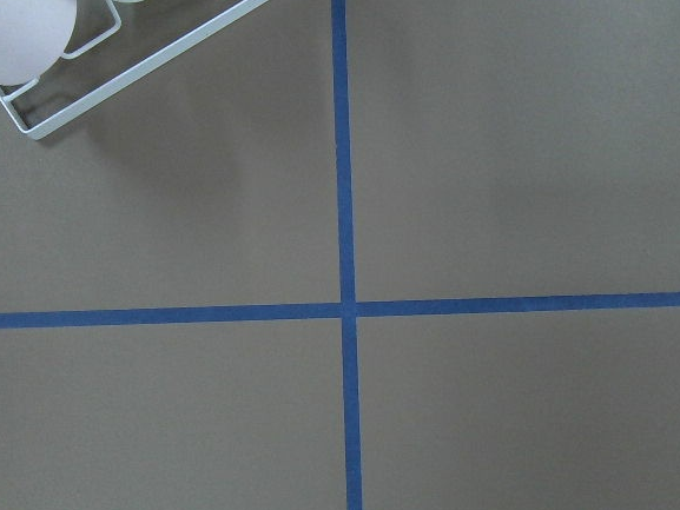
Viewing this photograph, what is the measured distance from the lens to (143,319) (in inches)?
14.22

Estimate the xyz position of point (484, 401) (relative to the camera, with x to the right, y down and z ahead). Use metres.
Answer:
(0.096, 0.097, 0.359)

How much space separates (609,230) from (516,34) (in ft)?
0.499

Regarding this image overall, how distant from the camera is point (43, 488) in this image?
1.144 feet

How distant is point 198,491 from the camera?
35.0cm

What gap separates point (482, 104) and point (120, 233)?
262 millimetres

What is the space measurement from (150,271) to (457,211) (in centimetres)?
21.0

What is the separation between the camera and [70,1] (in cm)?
28.4

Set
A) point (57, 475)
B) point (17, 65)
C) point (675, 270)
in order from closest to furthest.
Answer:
point (17, 65), point (57, 475), point (675, 270)

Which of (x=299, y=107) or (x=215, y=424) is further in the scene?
(x=299, y=107)

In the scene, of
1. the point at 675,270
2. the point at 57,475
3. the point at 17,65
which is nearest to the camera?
the point at 17,65

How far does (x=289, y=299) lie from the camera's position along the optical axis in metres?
0.364

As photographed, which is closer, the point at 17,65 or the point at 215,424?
the point at 17,65

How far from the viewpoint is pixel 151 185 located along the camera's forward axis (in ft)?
1.217

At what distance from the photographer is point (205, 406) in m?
0.356

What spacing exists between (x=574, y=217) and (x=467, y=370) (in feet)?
0.422

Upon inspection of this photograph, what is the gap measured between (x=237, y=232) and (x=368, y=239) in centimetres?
8.8

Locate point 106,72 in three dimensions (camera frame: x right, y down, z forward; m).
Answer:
(-0.159, -0.125, 0.378)

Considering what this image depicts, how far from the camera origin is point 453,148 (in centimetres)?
37.8

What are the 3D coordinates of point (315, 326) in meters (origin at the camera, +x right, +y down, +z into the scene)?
(-0.016, 0.048, 0.363)

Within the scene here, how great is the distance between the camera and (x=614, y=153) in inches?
14.98

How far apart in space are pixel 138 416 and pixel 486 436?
22.7 centimetres

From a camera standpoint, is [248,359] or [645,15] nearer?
[248,359]
